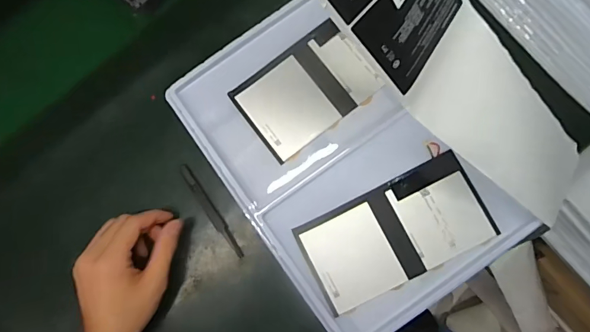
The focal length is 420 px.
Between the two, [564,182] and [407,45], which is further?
[564,182]

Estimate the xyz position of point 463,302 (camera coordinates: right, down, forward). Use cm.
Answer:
(40.9, 33.3, 105.3)

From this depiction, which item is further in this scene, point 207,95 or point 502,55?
point 207,95

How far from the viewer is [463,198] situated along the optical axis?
1.362 ft

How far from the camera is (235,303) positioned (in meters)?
0.426

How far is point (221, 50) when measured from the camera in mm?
432

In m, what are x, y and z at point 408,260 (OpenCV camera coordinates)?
(0.108, 0.090, 0.409)

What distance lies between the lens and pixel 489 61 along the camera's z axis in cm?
34.9

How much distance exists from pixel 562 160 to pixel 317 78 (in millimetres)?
249

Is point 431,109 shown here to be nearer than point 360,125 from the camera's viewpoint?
Yes

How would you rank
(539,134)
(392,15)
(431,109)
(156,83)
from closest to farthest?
1. (392,15)
2. (431,109)
3. (539,134)
4. (156,83)

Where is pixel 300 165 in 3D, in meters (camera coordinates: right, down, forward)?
(0.005, -0.001, 0.420)

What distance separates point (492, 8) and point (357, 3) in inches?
11.15

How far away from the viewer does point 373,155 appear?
1.372 ft

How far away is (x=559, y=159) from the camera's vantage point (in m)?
0.422

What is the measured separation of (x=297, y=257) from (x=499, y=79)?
0.236 meters

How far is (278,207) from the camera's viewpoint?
41.6 centimetres

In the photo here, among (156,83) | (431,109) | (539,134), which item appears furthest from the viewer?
(156,83)

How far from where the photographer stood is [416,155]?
0.422 m

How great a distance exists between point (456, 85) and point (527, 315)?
0.677 meters

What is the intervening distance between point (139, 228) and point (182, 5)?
242 millimetres

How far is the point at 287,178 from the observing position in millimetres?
418

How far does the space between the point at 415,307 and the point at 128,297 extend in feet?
0.868
